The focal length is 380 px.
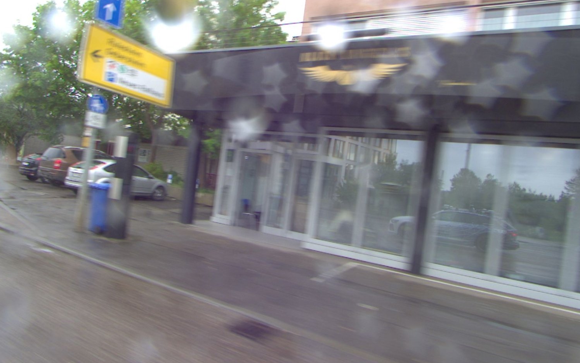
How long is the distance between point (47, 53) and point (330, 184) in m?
6.62

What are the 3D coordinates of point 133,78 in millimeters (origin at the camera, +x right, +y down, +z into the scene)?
(-3534, -2246, 8454)

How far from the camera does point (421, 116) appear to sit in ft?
23.4

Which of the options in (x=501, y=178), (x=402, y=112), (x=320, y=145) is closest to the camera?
(x=402, y=112)

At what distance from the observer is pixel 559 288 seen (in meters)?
7.30

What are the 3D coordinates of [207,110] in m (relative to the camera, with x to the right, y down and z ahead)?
(-2.04, -1.66, 9.29)

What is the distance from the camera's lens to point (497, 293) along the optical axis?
7.45 metres

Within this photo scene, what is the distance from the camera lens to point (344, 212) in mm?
9336

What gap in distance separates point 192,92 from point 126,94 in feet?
5.25

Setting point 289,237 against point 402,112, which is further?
point 289,237

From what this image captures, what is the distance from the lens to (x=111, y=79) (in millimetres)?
8009

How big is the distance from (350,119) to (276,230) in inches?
151

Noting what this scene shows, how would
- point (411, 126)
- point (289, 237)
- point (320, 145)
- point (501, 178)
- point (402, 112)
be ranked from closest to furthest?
point (402, 112), point (501, 178), point (411, 126), point (320, 145), point (289, 237)

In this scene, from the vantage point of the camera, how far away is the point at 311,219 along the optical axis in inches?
368

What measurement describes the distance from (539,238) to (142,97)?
28.3 ft

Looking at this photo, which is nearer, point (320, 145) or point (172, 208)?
point (320, 145)

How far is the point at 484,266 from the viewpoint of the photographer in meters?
7.88

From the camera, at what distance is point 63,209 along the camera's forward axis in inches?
417

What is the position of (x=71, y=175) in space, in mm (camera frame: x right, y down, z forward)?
(-8001, -207, 13480)

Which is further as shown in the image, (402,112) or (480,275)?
(480,275)

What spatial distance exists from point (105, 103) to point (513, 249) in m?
8.76

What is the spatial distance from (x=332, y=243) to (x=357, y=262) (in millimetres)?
764

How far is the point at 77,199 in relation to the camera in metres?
13.1
